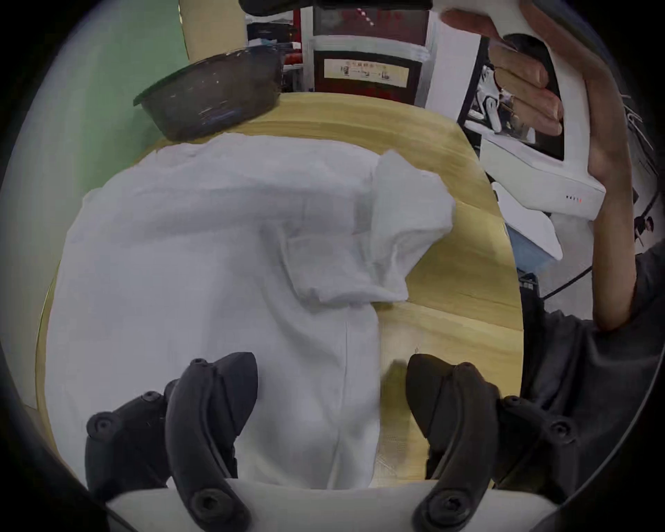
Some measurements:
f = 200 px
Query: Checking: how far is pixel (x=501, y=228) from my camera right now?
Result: Approx. 6 inches.
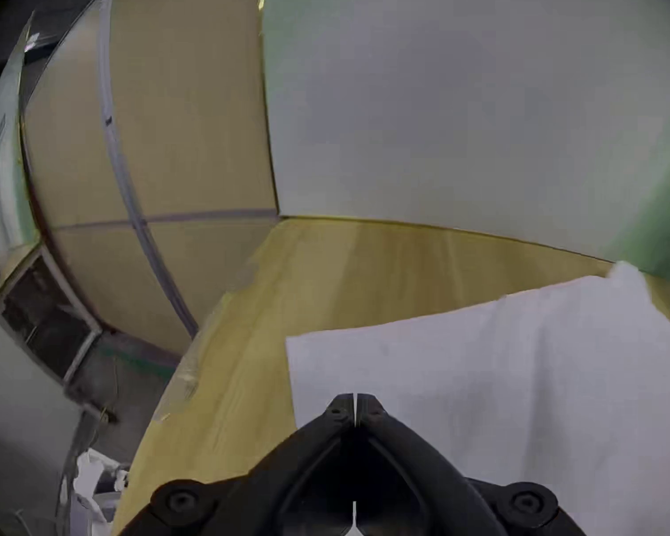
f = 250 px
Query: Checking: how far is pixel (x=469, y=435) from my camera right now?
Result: Approx. 5 inches.
